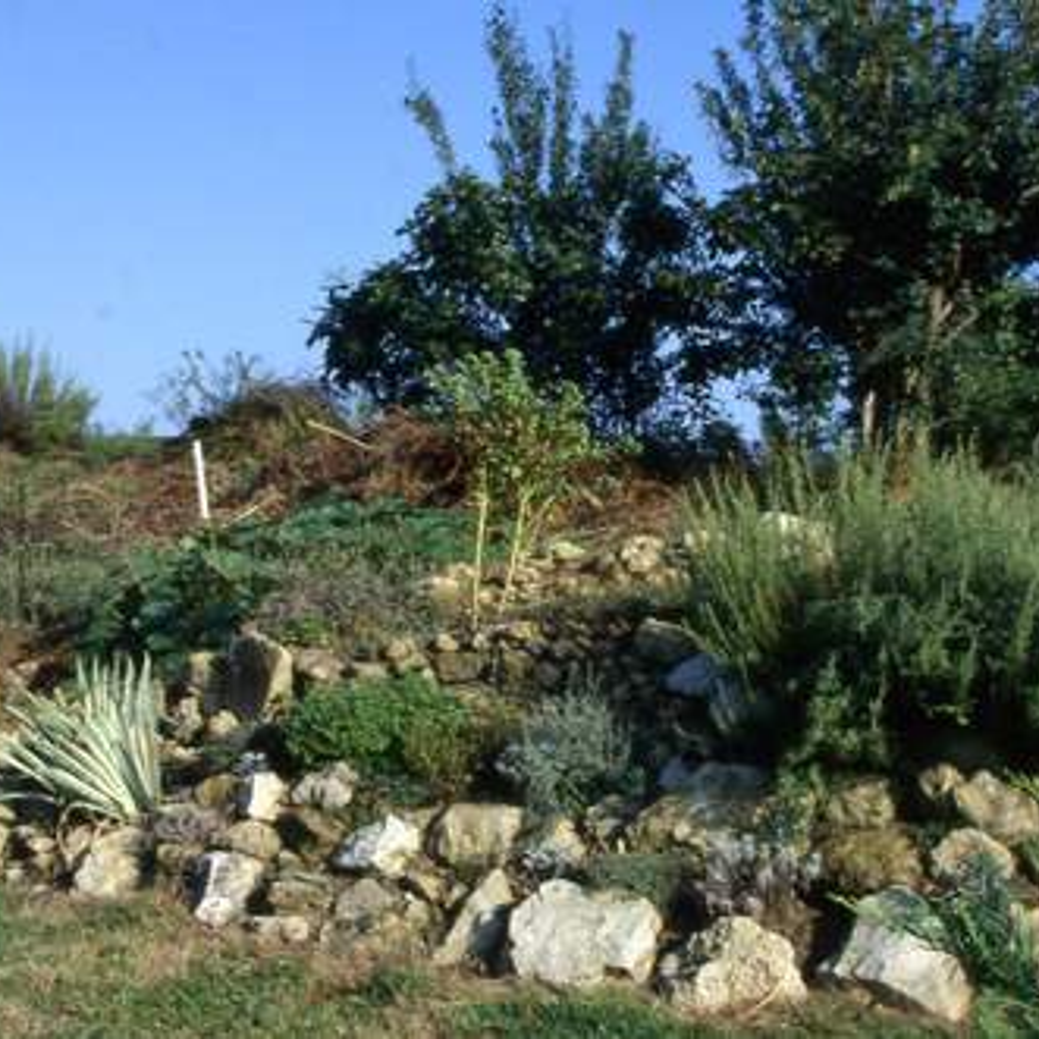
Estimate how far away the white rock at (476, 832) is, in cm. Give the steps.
Edges: (428, 836), (517, 836)
Real size ~ 30.4 cm
Apparent size = 517 - 428 = 89 px
Focal length ~ 2090 px
Depth = focal length * real size / apparent size = 2090 * 30.4 / 89 = 713.9 cm
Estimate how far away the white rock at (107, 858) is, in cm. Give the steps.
Edges: (113, 828), (113, 899)
Real size ~ 25.6 cm
Apparent size = 899 - 828 = 71 px
Depth = focal length * real size / apparent size = 2090 * 25.6 / 71 = 753.6 cm
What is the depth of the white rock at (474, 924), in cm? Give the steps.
Edges: (502, 868), (446, 966)
Real size ~ 35.9 cm
Apparent size = sqrt((502 - 446)**2 + (966 - 868)**2) = 113 px
Depth = focal length * real size / apparent size = 2090 * 35.9 / 113 = 664.0 cm
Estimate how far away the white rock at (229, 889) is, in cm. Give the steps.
Edges: (239, 852), (213, 927)
Real size ~ 27.3 cm
Apparent size = sqrt((239 - 213)**2 + (927 - 852)**2) = 79 px
Depth = focal length * real size / apparent size = 2090 * 27.3 / 79 = 722.2 cm
